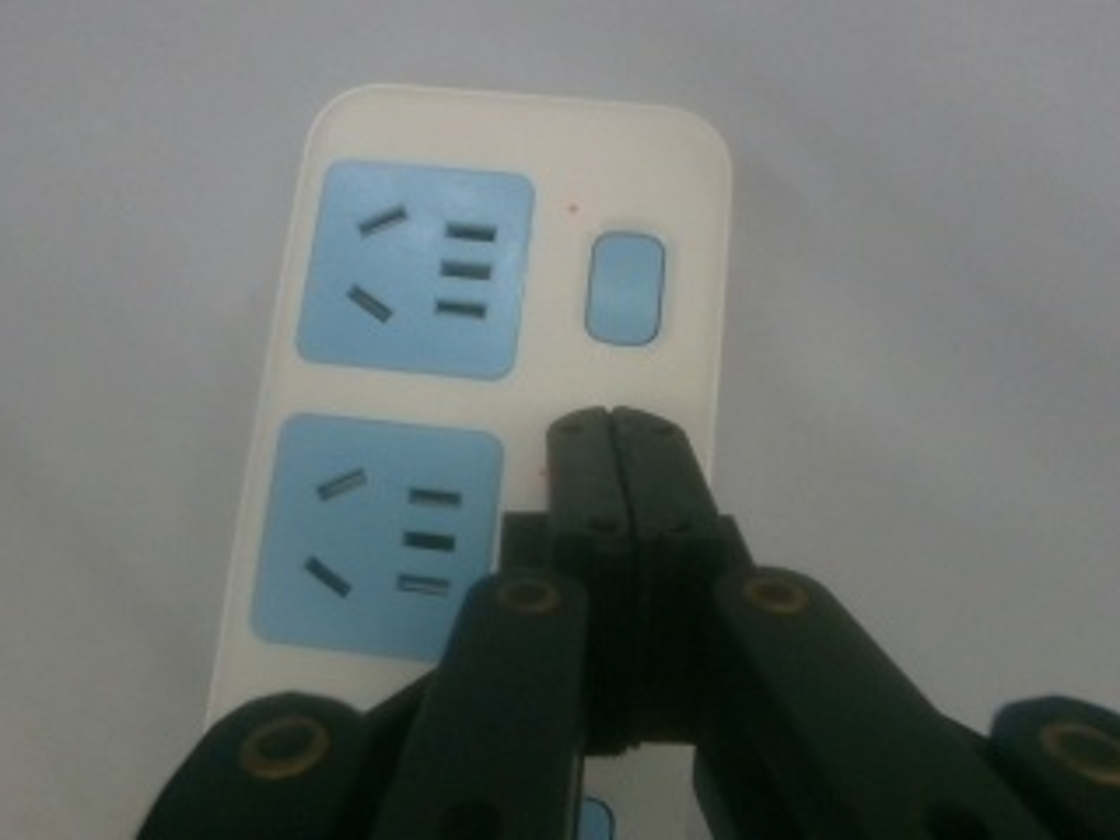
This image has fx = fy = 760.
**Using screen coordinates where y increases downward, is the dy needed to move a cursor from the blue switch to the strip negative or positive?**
positive

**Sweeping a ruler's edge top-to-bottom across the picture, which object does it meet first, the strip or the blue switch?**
the blue switch

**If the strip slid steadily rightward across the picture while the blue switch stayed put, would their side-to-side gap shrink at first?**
yes

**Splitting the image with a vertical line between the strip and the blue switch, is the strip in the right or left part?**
left

